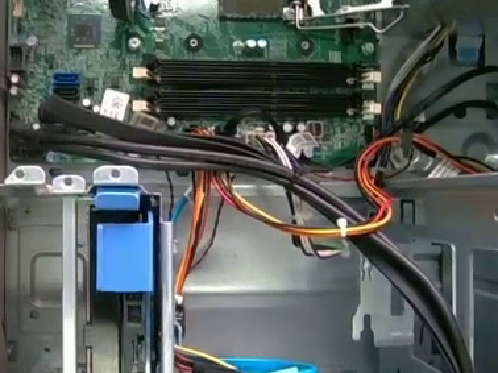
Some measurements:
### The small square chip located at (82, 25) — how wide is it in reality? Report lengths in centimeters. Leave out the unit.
2.1

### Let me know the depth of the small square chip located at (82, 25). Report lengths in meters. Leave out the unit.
0.340

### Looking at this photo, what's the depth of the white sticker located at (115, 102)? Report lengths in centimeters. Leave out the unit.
27.2

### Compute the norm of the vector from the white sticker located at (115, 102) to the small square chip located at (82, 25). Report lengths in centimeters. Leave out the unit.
9.7

